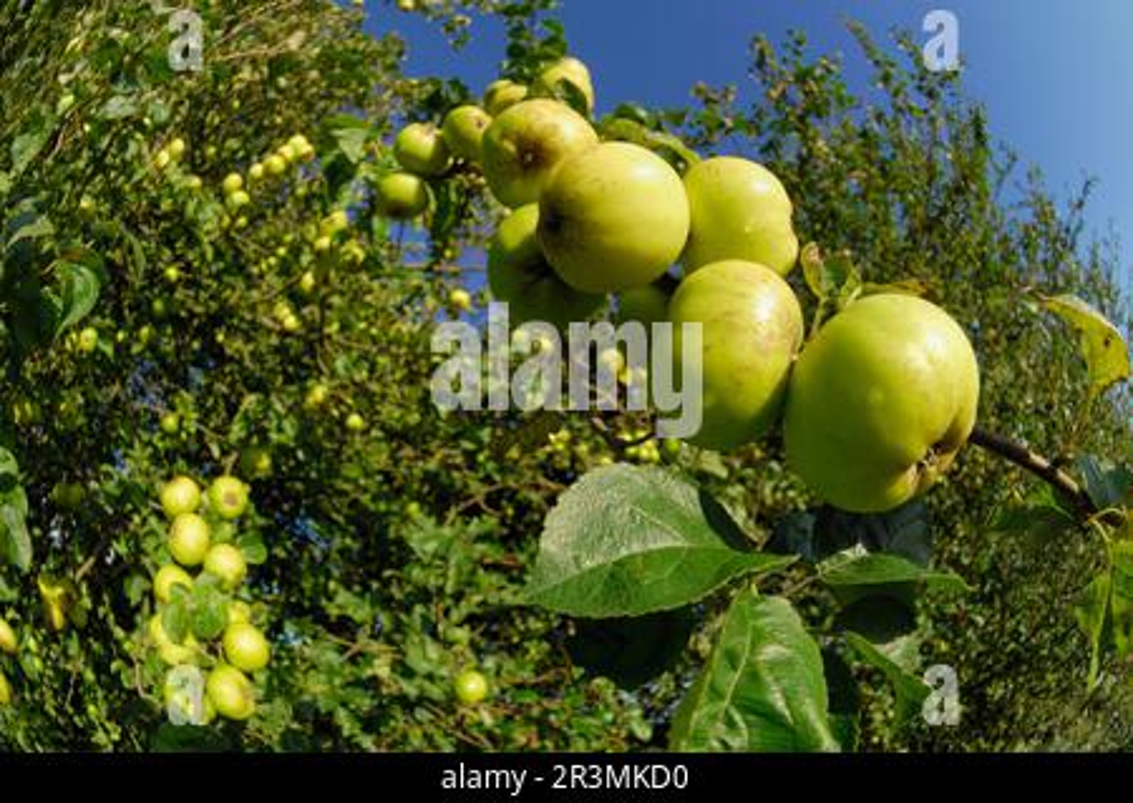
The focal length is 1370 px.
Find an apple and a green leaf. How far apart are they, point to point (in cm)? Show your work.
Apple: at (879, 404), depth ≈ 39.9 cm
Green leaf: at (638, 547), depth ≈ 37.7 cm
Difference across the image ≈ 8.2 cm
Depth difference = 39.9 - 37.7 = 2.2 cm
Total distance = sqrt(difference across the image^2 + depth difference^2) = sqrt(8.2^2 + 2.2^2) = 8.5 cm
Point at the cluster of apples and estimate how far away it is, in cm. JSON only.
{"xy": [711, 280], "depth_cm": 41.6}
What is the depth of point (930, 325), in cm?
40.6
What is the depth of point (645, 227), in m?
0.429
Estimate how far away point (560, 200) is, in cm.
44.1
